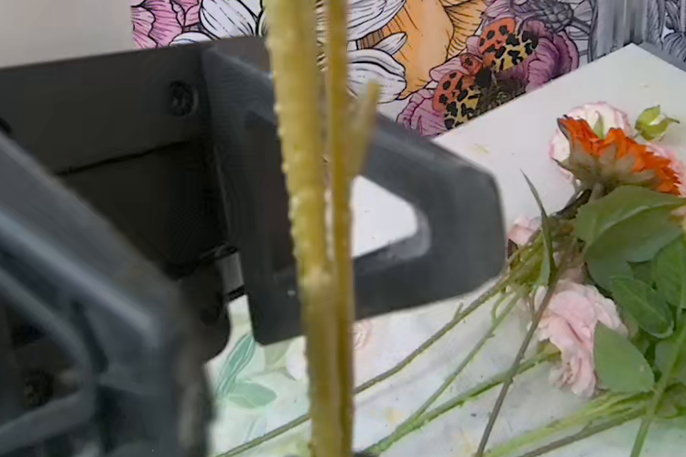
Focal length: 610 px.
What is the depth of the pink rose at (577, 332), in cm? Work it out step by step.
Actual size: about 7.8 cm
Opposite edges: (554, 383), (597, 291)
Size in pixels = sqrt((597 - 554)^2 + (383 - 291)^2) = 102 px
Distance = focal length * actual size / size in pixels = 610 * 7.8 / 102 = 46.6 cm
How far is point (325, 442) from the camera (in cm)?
8.0
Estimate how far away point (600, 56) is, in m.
0.820
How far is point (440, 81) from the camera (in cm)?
75.4
